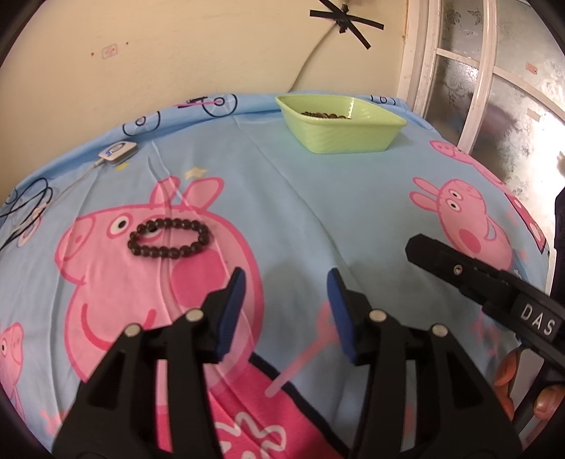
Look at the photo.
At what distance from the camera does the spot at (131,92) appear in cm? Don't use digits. twenty-eight centimetres
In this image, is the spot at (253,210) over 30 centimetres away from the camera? nope
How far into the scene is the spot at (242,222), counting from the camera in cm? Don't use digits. eighteen centimetres
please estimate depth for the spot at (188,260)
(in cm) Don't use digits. fifteen centimetres
